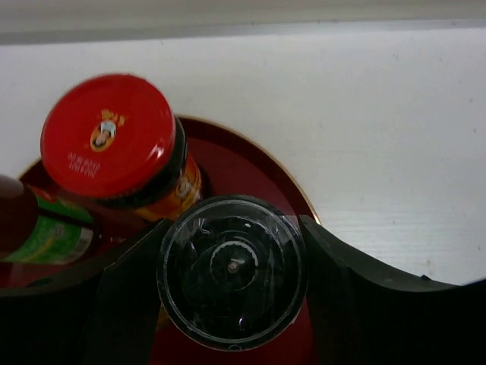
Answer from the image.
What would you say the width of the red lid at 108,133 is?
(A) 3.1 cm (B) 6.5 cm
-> B
